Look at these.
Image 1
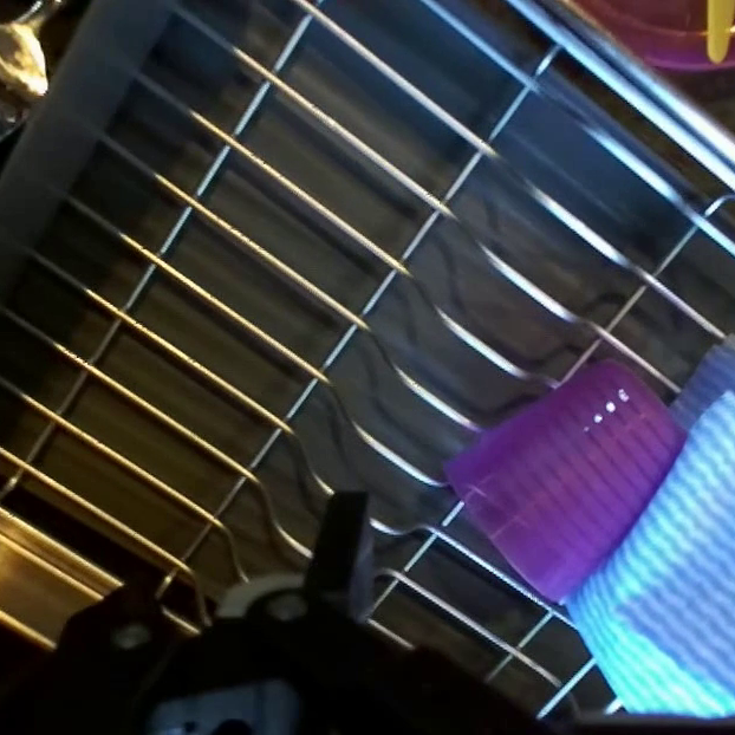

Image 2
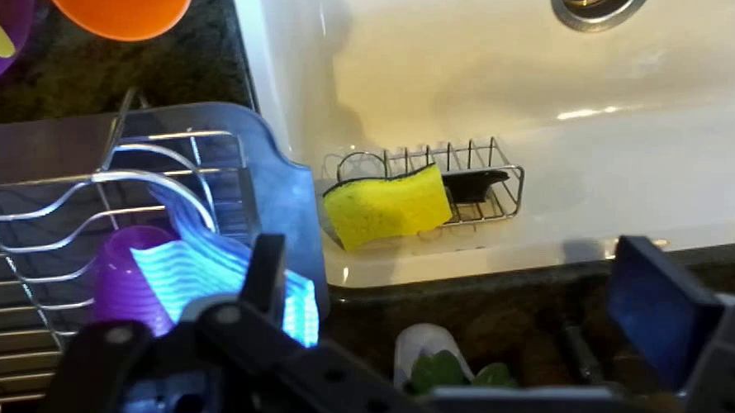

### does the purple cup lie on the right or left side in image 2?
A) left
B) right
A

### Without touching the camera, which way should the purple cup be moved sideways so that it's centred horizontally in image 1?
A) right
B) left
B

